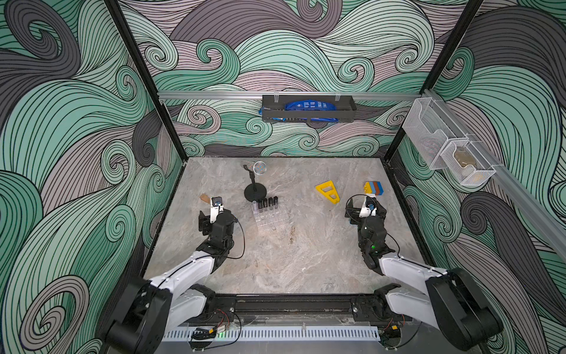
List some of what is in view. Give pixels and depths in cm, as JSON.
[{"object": "blue item in tray", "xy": [304, 105], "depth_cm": 94.5}]
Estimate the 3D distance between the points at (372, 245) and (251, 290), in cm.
46.2
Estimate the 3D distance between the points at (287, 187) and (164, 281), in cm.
73.0
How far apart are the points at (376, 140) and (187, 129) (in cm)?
103.9
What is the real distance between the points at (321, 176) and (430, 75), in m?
0.642
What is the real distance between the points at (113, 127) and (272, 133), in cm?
69.1
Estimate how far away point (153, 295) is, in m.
0.445
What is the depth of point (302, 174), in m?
1.169
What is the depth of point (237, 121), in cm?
110.6
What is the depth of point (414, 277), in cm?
51.6
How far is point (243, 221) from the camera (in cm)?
97.5
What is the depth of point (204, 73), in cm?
91.2
